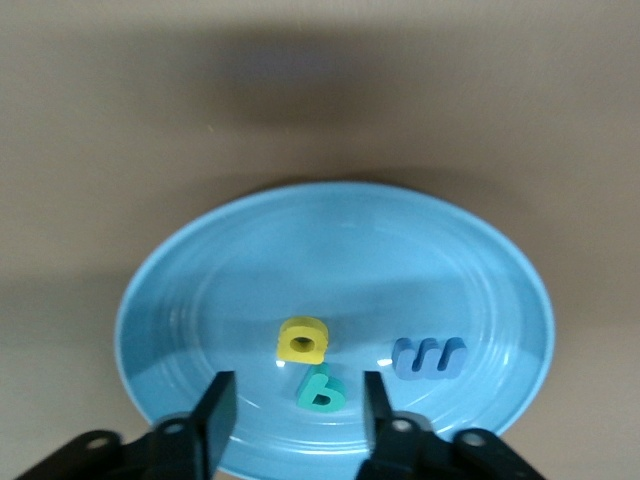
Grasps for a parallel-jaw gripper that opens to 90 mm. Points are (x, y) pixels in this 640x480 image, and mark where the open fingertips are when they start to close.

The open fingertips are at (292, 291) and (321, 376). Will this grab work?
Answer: No

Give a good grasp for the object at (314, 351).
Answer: [[256, 327], [347, 345]]

